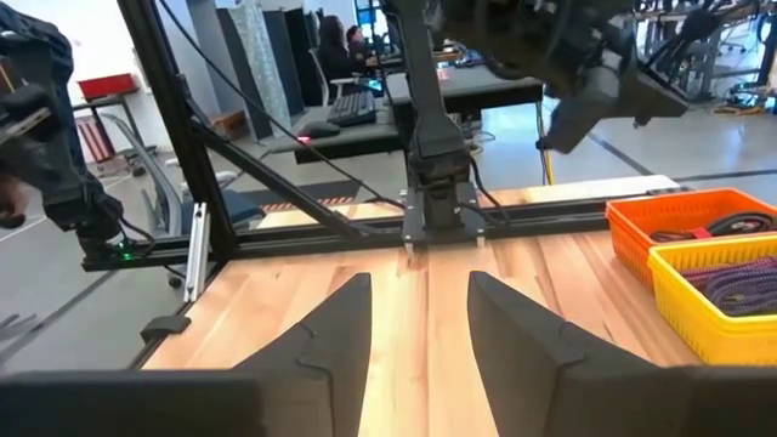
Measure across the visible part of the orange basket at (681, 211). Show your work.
Real span ≈ 15.7 cm
Opposite edges: (615, 253), (726, 188)
Apparent span = sqrt((726 - 615)^2 + (253 - 188)^2) = 129 px
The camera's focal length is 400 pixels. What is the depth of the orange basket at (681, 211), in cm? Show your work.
Distance = focal length * real span / apparent span = 400 * 15.7 / 129 = 48.7 cm
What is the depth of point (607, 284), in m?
0.464
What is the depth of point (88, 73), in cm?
471.9
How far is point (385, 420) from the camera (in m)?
0.347
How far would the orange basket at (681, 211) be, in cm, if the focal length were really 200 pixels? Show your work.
Distance = focal length * real span / apparent span = 200 * 15.7 / 129 = 24.3 cm
